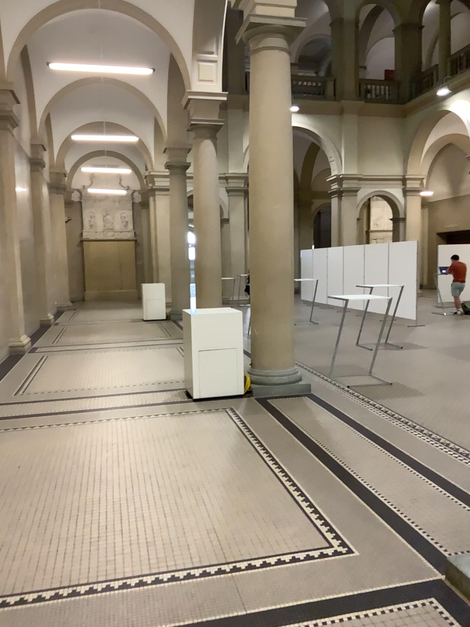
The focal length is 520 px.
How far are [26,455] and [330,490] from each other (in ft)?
7.97

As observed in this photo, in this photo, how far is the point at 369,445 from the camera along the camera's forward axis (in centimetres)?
430

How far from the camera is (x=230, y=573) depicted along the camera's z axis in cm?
263

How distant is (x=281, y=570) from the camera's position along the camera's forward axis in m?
2.64

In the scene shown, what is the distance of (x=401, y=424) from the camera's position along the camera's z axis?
482 centimetres

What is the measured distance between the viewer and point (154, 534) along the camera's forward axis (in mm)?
3012

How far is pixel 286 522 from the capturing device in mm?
3133

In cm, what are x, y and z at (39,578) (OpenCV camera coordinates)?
(-98, 137, 263)

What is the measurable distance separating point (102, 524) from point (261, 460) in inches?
54.3

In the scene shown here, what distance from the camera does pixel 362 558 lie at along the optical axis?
8.96 feet

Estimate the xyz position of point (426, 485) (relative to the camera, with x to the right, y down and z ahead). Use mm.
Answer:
(1305, 1212, 3557)

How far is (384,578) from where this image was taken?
2553 mm

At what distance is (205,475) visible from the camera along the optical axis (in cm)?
383

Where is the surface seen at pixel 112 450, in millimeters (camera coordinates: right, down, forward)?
(-1002, 1189, 4320)
